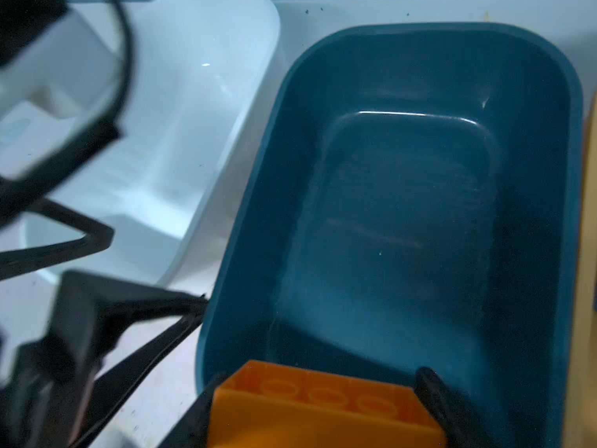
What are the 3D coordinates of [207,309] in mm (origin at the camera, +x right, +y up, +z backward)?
(-49, -44, -149)

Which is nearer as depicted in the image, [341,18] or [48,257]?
[48,257]

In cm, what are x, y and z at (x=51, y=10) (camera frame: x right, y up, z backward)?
(-6.6, 5.4, -8.0)

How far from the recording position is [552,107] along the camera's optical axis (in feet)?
0.437

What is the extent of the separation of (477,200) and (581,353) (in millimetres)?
108

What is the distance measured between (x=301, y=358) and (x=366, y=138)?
170mm

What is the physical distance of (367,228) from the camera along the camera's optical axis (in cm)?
20.1

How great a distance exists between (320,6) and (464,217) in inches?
10.19

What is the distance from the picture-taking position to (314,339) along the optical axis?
0.622ft

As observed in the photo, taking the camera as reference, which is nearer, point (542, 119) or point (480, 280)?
point (542, 119)

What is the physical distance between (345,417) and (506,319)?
136mm

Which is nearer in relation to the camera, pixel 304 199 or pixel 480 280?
pixel 480 280

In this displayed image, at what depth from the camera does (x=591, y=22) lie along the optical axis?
19.5 centimetres

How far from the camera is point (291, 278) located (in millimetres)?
209

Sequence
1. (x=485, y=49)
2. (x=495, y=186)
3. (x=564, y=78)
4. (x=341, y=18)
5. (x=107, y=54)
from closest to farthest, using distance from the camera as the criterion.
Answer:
1. (x=107, y=54)
2. (x=564, y=78)
3. (x=485, y=49)
4. (x=495, y=186)
5. (x=341, y=18)

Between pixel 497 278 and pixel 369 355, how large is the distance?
9.5 centimetres

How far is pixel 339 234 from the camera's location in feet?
0.678

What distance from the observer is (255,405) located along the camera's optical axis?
2.62 inches

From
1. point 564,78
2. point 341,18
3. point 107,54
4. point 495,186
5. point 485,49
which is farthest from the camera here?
point 341,18

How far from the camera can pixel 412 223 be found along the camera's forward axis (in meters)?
0.191

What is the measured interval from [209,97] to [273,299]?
0.714 ft

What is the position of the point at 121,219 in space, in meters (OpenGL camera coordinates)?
(-0.180, 0.004, -0.289)

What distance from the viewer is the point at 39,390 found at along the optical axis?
0.268ft
